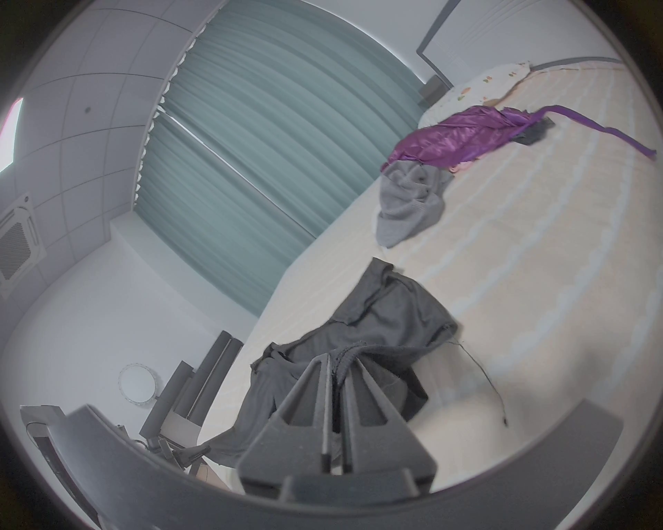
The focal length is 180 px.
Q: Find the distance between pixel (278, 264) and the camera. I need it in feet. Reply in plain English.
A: Pixel (278, 264) appears at a camera distance of 6.5 ft.
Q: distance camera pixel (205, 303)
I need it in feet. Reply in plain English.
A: The estimated depth of pixel (205, 303) from the camera is 7.0 ft.
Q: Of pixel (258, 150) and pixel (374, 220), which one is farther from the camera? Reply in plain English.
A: Of the two, pixel (374, 220) and pixel (258, 150), the farther is pixel (258, 150).
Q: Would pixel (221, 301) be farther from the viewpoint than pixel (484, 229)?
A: yes
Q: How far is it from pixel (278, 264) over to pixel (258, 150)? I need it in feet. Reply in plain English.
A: Between pixel (278, 264) and pixel (258, 150), the distance is 3.9 ft.
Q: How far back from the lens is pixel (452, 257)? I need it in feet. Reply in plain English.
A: Looking through the camera, pixel (452, 257) is about 0.7 ft away.
